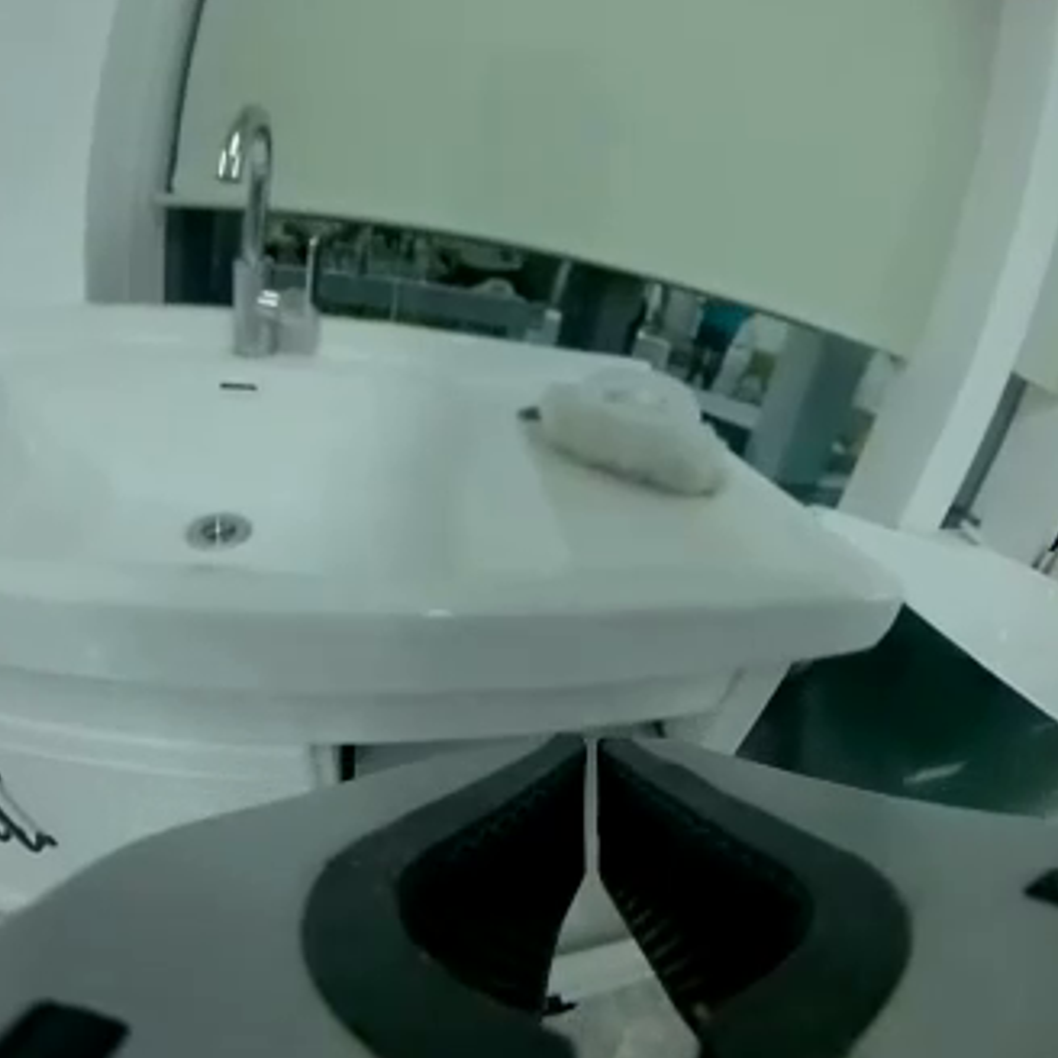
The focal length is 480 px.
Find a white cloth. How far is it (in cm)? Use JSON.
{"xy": [630, 427], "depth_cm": 41.3}
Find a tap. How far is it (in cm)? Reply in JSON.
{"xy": [246, 214], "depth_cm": 39.9}
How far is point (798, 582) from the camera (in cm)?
26.8
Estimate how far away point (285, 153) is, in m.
0.552
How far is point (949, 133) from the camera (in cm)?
79.3
